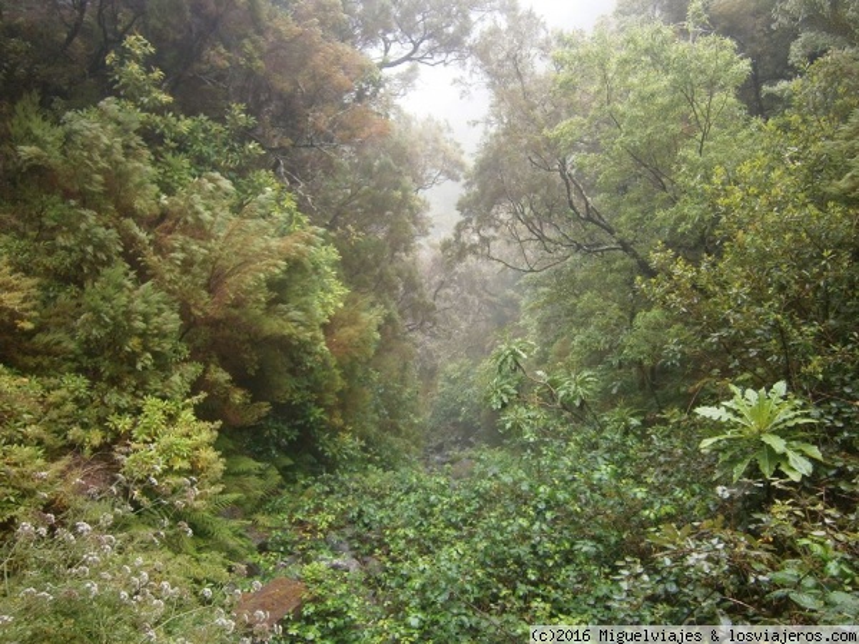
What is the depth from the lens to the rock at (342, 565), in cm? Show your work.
Edges: (328, 562), (360, 566)
Actual span across the view: about 31.6 cm
Apparent span = sqrt((360 - 328)^2 + (566 - 562)^2) = 32 px
Focal length: about 510 px
Distance = focal length * actual span / apparent span = 510 * 31.6 / 32 = 503.6 cm
